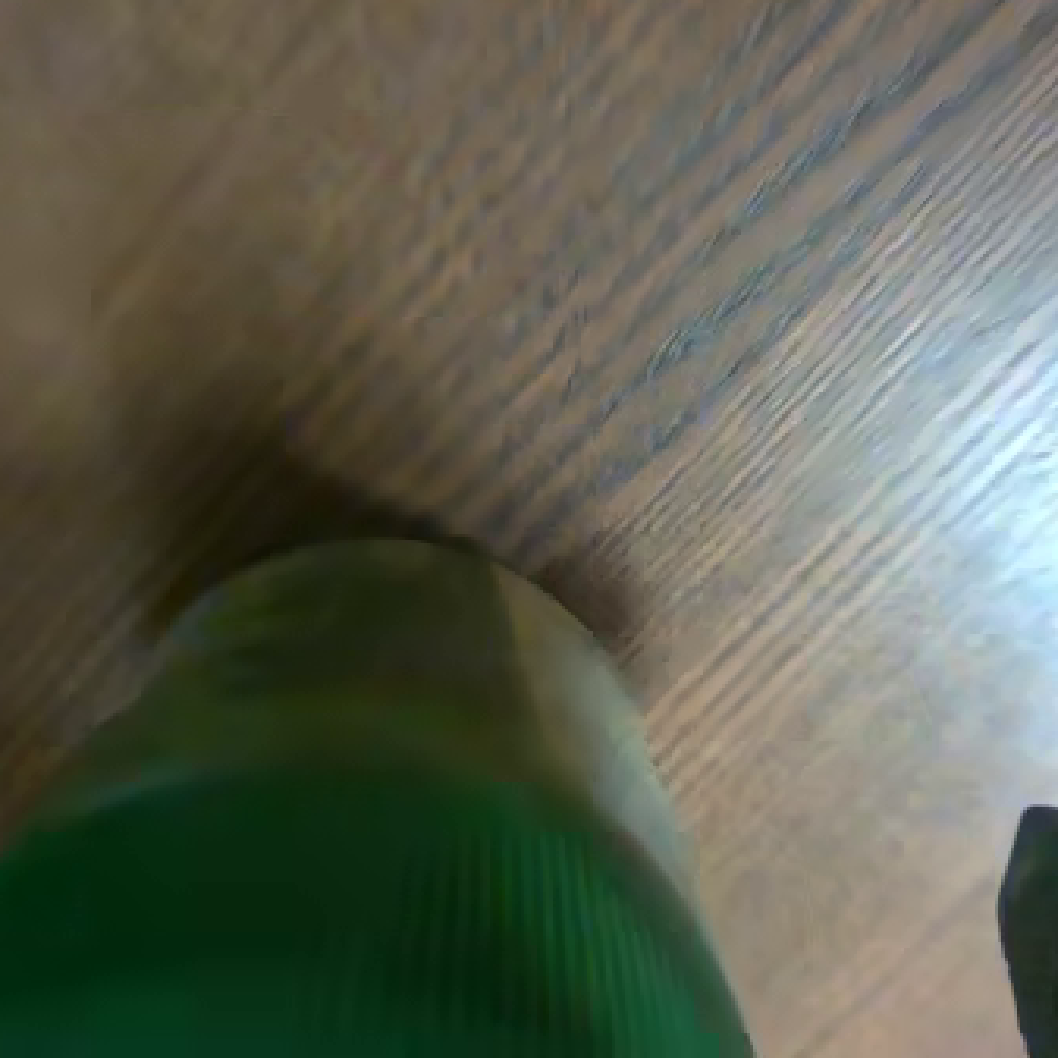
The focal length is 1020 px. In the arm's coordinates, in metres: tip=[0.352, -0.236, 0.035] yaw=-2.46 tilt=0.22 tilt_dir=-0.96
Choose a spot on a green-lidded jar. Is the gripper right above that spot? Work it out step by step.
Green-lidded jar: pixel (337, 839)
Where the gripper would land: (479, 686)
Offset right in the picture: about -0.008 m
Offset up in the picture: about 0.020 m (measured in the arm's xy plane; from this camera angle, the point appears below the landing spot)
Picture right, in the arm's axes = (cos(yaw), sin(yaw)) = (cos(-2.46), sin(-2.46)) = (-0.777, -0.630)
Picture up, in the arm's axes = (-sin(yaw), cos(yaw)) = (0.630, -0.777)
Move = offset right * picture right + offset up * picture up = -0.008 * (-0.777, -0.630) + 0.020 * (0.630, -0.777) = (0.019, -0.010) m
Target = tip + move = (0.352, -0.236) + (0.019, -0.010) = (0.371, -0.246) m
Length of the move = sqrt(0.019^2 + (-0.010)^2) = 0.021 m
Lined up (within 0.02 m)? 0.021 >= 0.02, so no
